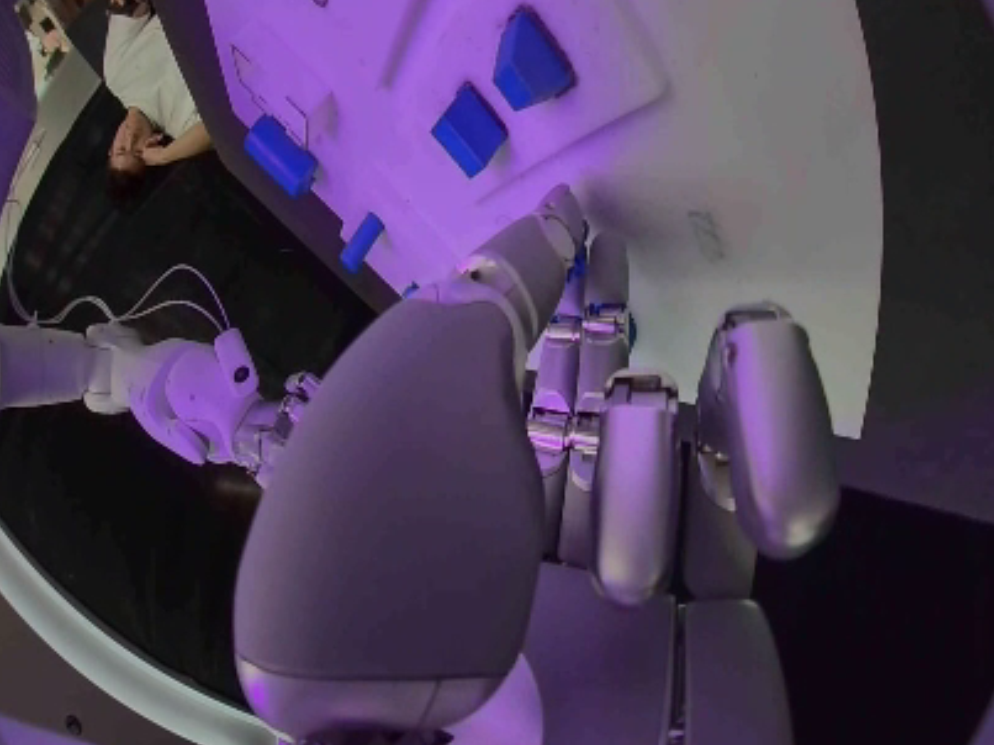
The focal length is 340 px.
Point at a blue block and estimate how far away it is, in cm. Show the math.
Location: (467, 129)
Opposite edges: (450, 107), (491, 156)
Size in the image = √((491 - 450)² + (156 - 107)²) = 64 px
Actual size ≈ 2.0 cm
Depth = focal length · actual size / size in the image = 340 · 2.0 / 64 = 10.6 cm
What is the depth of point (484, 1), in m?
0.076
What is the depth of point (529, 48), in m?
0.073
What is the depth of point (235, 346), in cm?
29.8
